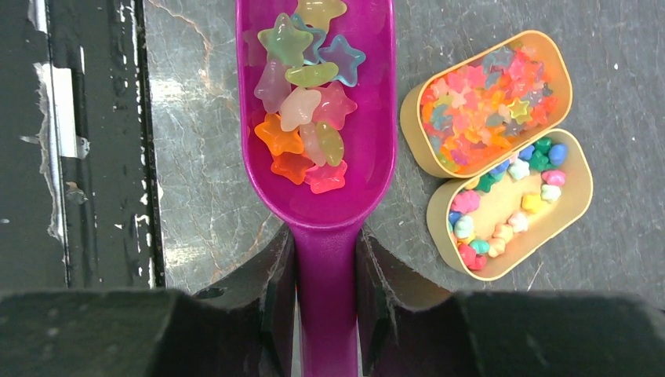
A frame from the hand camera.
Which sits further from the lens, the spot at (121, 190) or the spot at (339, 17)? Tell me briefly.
The spot at (121, 190), I'd say.
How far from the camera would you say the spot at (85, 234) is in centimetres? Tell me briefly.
Maybe 26.8 cm.
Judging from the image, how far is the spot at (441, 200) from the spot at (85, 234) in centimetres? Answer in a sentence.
The distance is about 31.0 cm.
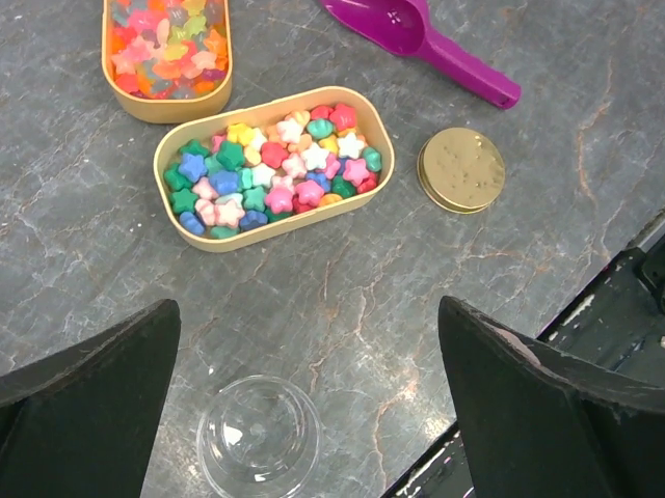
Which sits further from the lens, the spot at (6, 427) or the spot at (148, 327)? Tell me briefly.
The spot at (148, 327), I'd say.
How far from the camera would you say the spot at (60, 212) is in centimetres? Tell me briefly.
Maybe 35.1 cm.
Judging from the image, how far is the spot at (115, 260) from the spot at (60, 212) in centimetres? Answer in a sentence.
The distance is about 6.0 cm.
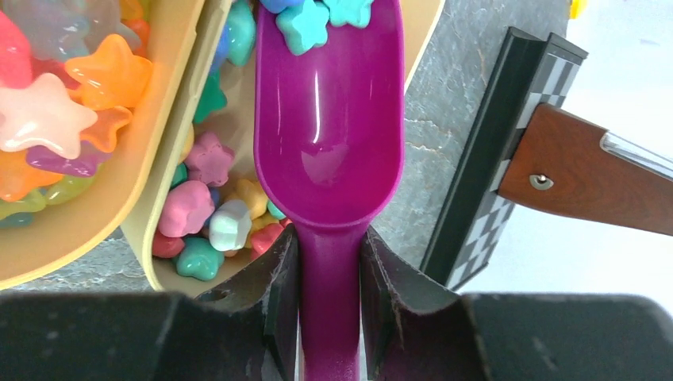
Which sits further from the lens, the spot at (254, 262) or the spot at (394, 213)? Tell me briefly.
The spot at (394, 213), I'd say.
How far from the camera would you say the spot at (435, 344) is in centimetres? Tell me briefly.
Maybe 4.5 cm.
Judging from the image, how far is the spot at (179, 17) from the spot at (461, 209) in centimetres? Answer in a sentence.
The distance is about 34.9 cm.
